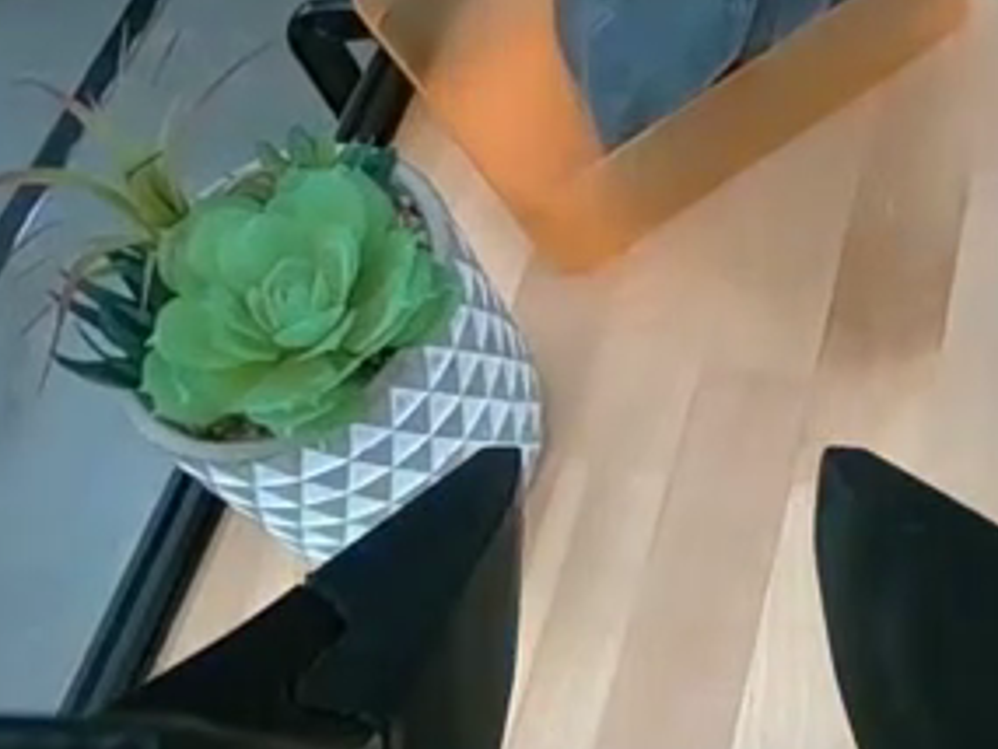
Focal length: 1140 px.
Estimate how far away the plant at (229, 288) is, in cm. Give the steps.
True size ≈ 12.8 cm
Opposite edges: (57, 299), (452, 276)
Size in the image = sqrt((452 - 57)^2 + (299 - 276)^2) = 396 px
Depth = focal length * true size / size in the image = 1140 * 12.8 / 396 = 36.8 cm
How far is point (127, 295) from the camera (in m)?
0.369
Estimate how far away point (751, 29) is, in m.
0.454
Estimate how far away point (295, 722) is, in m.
0.058
